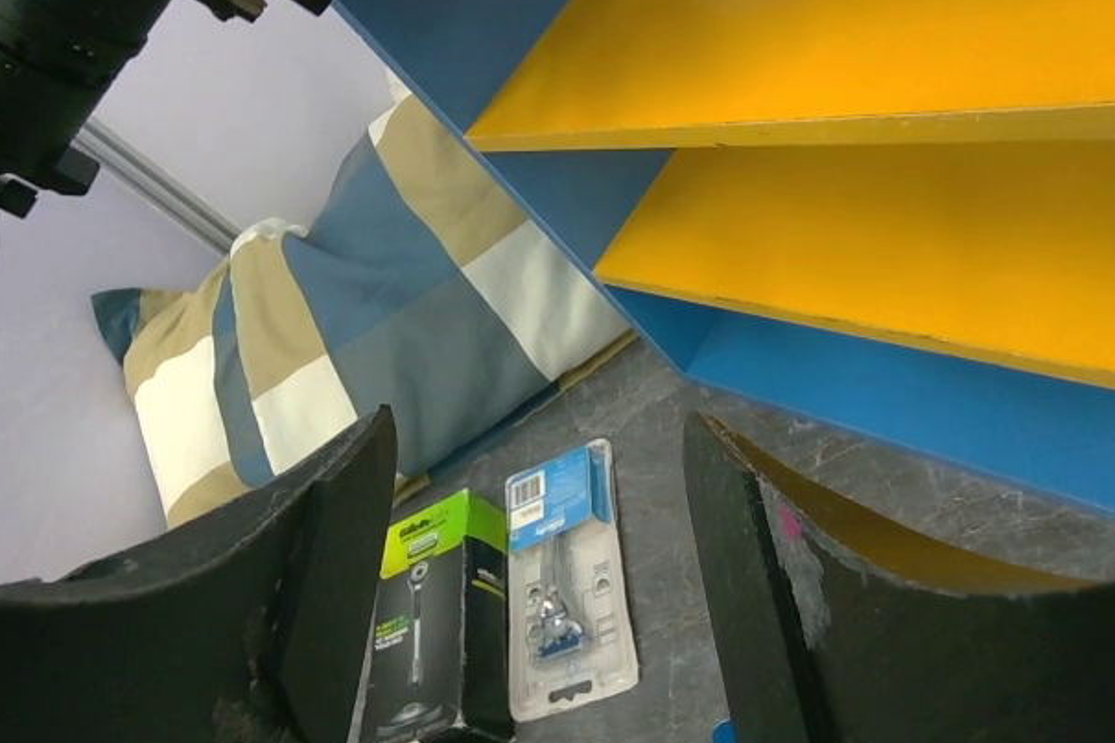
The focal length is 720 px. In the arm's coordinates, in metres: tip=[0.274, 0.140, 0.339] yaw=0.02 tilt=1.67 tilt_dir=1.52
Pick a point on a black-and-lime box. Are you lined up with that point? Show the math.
Black-and-lime box: at (437, 707)
Spot straight below the gripper: (686, 553)
Offset right in the picture ≈ -0.292 m
Offset up in the picture ≈ 0.085 m (measured parallel to the ground, though from here the point appears below the landing spot)
Picture right, in the arm's axes = (cos(yaw), sin(yaw)) = (cos(0.02), sin(0.02)) = (1.000, 0.020)
Picture up, in the arm's axes = (-sin(yaw), cos(yaw)) = (-0.020, 1.000)
Move = offset right × picture right + offset up × picture up = -0.292 × (1.000, 0.020) + 0.085 × (-0.020, 1.000) = (-0.294, 0.079) m
Goal = tip + move = (0.274, 0.140) + (-0.294, 0.079) = (-0.020, 0.219) m
Distance to move = √((-0.294)² + 0.079²) = 0.304 m
Lined up (within 0.02 m)? 0.304 ≥ 0.02, so no
